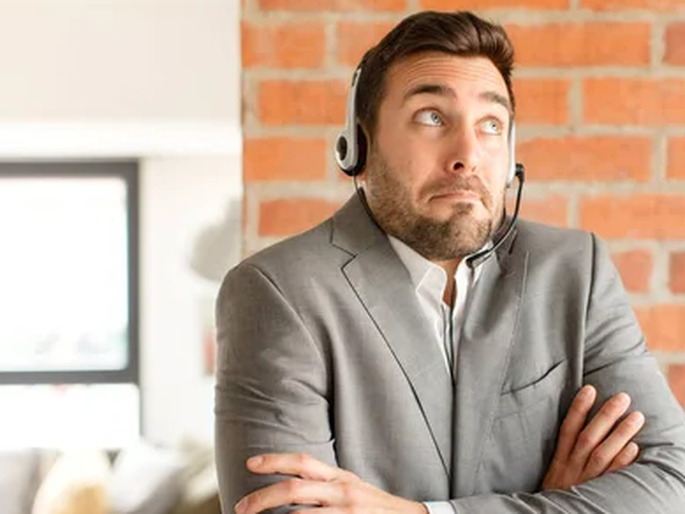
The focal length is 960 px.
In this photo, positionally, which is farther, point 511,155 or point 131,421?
point 131,421

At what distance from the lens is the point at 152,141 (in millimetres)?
5572

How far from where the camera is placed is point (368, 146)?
1.41 m

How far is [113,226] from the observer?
6142 mm

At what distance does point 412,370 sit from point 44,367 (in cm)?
524

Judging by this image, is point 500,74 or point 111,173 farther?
point 111,173

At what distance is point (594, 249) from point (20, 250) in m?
5.30

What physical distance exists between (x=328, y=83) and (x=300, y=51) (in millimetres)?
74

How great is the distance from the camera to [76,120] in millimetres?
4917

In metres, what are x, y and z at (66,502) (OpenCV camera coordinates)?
(-1.35, 1.20, 4.79)

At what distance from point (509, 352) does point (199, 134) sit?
420 centimetres

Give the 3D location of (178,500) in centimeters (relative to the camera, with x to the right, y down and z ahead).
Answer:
(-82, 123, 487)

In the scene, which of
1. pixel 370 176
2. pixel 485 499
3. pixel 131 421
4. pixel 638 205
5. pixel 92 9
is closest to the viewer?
pixel 485 499

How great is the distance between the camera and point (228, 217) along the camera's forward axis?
4692 millimetres

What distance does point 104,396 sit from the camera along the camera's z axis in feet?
20.1

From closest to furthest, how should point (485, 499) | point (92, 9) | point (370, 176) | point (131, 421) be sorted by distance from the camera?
point (485, 499), point (370, 176), point (92, 9), point (131, 421)

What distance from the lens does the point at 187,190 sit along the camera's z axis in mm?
6038

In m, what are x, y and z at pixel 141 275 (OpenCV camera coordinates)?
(-1.24, 0.12, 6.07)

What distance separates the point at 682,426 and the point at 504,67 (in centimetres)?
58

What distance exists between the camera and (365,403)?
1.28 meters

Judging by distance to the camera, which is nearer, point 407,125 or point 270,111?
point 407,125

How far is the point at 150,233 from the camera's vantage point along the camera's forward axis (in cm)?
606

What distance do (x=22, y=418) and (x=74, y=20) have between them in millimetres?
2605
